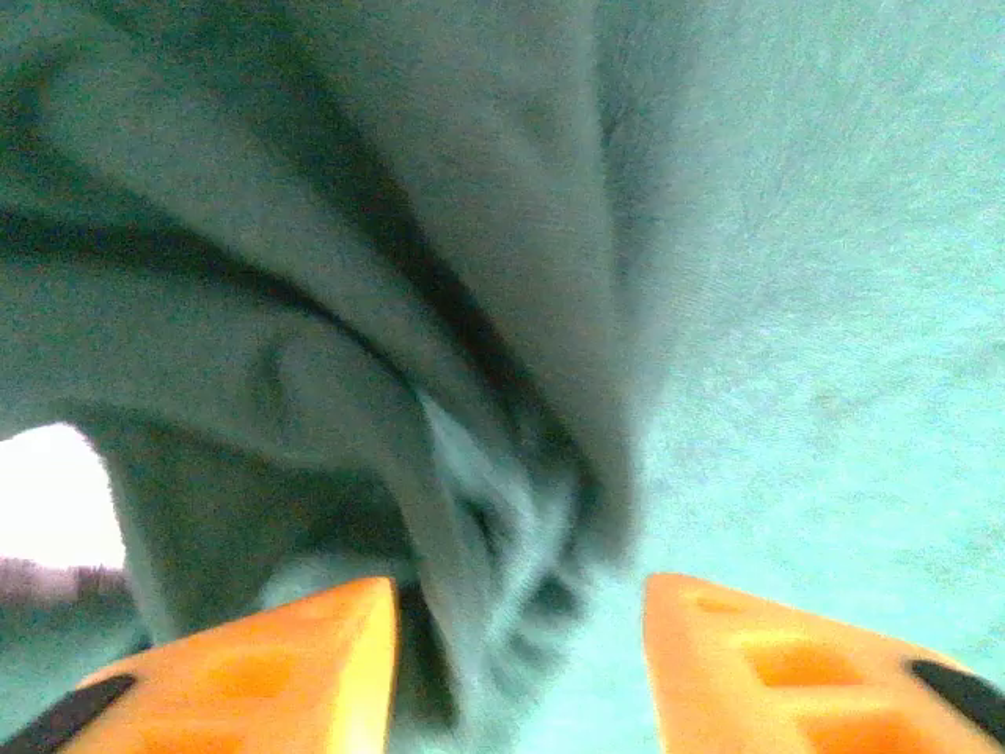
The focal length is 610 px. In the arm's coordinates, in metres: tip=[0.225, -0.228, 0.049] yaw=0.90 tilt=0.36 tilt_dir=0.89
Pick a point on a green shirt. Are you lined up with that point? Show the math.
Green shirt: at (471, 472)
Going straight down, the gripper lands at: (467, 501)
Offset right in the picture ~ 0.001 m
Offset up in the picture ~ 0.006 m
Picture right, in the arm's axes = (cos(yaw), sin(yaw)) = (cos(0.90), sin(0.90)) = (0.622, 0.783)
Picture up, in the arm's axes = (-sin(yaw), cos(yaw)) = (-0.783, 0.622)
Move = offset right * picture right + offset up * picture up = 0.001 * (0.622, 0.783) + 0.006 * (-0.783, 0.622) = (-0.004, 0.005) m
New position = tip + move = (0.225, -0.228) + (-0.004, 0.005) = (0.221, -0.223) m
Distance to move = sqrt((-0.004)**2 + 0.005**2) = 0.006 m
Lined up (within 0.02 m)? 0.006 < 0.02, so yes
